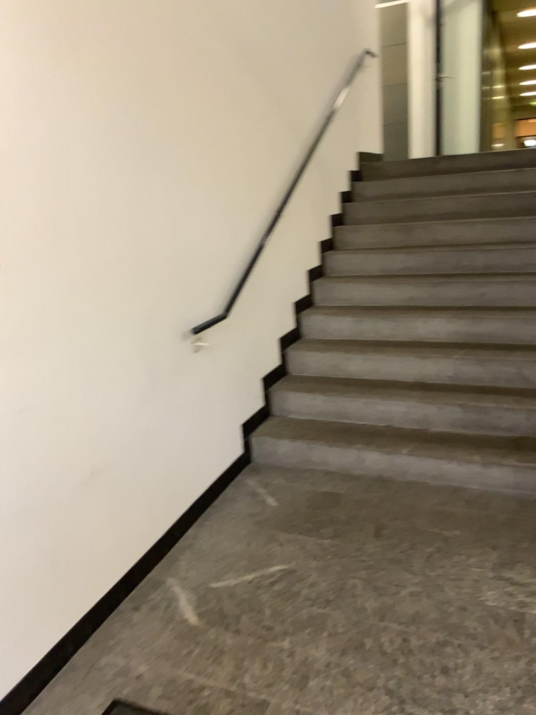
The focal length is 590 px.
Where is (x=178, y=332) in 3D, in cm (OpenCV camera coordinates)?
(-38, -7, 252)

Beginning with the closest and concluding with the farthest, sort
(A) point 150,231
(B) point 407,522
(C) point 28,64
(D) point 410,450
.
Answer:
1. (C) point 28,64
2. (A) point 150,231
3. (B) point 407,522
4. (D) point 410,450

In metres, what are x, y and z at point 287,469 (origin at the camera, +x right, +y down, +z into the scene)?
(0.11, 0.63, 3.09)

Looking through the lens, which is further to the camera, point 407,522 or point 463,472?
point 463,472

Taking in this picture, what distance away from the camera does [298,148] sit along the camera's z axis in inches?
149

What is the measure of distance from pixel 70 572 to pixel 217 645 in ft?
1.77

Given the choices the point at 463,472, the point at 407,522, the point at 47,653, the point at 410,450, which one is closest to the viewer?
the point at 47,653

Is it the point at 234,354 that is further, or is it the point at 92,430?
the point at 234,354

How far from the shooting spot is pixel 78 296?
1.92m

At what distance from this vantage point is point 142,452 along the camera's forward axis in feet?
7.53

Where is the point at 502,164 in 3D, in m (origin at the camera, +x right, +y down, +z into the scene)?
(1.92, -1.51, 4.82)

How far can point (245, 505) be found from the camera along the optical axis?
278 cm

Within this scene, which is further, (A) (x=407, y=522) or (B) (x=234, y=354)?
(B) (x=234, y=354)

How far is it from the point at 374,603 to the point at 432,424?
118 centimetres

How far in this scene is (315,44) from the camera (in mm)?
3998

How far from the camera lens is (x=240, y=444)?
3141mm

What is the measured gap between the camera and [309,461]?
120 inches

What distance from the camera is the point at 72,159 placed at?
1874 millimetres

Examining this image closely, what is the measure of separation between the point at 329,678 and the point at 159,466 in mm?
1030

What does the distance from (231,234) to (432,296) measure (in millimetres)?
1550

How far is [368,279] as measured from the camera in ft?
13.6

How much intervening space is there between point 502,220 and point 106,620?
3662 millimetres

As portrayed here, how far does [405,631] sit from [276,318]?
6.54ft
